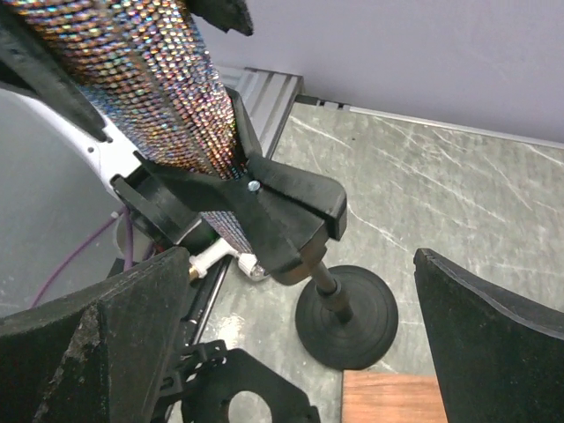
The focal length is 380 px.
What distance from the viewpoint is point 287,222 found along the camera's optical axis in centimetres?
13.7

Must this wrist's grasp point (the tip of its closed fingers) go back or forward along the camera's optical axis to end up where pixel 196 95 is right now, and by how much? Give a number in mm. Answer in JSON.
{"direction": "back", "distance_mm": 27}

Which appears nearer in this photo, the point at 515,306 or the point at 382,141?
the point at 515,306

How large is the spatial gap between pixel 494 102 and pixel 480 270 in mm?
249

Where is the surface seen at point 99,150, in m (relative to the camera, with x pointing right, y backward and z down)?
(-0.164, -0.360, -0.056)

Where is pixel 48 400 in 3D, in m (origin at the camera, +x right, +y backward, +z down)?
(-0.045, -0.077, 0.036)

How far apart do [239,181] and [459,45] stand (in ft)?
1.45

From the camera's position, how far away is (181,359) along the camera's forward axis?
0.674 feet

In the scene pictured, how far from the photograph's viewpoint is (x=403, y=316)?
0.41 m

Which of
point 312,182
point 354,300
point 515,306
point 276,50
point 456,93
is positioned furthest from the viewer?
point 276,50

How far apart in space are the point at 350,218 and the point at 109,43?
0.41 m

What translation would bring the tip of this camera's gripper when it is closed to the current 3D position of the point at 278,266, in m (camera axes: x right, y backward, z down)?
(-0.008, 0.016, 0.001)

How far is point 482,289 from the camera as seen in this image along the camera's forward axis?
0.10m

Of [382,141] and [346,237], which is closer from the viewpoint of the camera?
[346,237]

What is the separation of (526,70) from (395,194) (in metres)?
0.23

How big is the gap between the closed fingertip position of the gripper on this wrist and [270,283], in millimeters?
308

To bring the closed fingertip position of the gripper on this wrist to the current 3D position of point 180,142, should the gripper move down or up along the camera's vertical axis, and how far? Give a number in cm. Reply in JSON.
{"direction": "up", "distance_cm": 4.1}

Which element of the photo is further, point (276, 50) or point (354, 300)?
point (276, 50)

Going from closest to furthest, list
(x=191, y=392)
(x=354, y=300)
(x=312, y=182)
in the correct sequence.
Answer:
(x=312, y=182) → (x=191, y=392) → (x=354, y=300)

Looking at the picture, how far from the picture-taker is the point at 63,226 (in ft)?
1.69

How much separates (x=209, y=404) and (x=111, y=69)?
0.20m

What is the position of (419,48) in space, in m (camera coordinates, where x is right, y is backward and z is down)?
(0.180, -0.482, -0.213)

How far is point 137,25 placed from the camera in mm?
97

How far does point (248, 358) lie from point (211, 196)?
0.12 meters

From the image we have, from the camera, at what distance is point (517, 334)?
0.07m

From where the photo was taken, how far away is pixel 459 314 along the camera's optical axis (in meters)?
0.10

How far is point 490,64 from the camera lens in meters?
0.47
